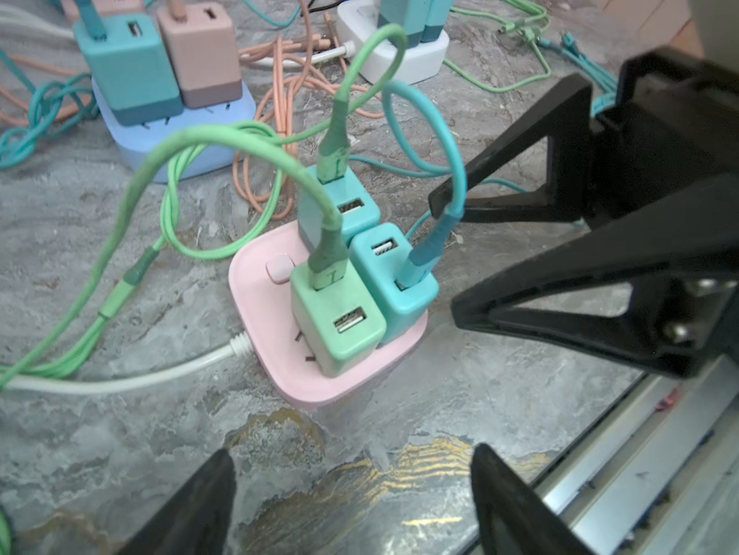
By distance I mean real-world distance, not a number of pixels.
Compute the norm of the vector from pixel (680, 502) to pixel (663, 218).
Around 205 mm.
I need the actual distance from pixel (402, 158) to pixel (243, 407), not the on-screen one.
Around 221 mm.
Which is closest to the camera between pixel (243, 407) and pixel (680, 502)?
Pixel (243, 407).
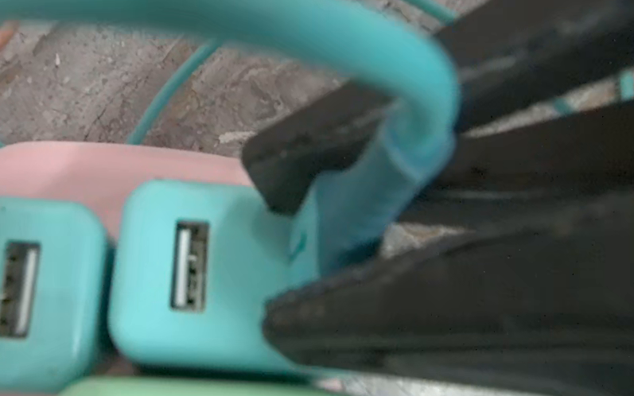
Compute the norm of the vector from pixel (157, 130) to pixel (145, 215).
Around 88 mm.
I need the actual distance from pixel (406, 2) to pixel (24, 221), not the on-screen one.
Around 155 mm.
Which is closest to the camera between pixel (406, 2) and pixel (84, 52)?
Pixel (84, 52).
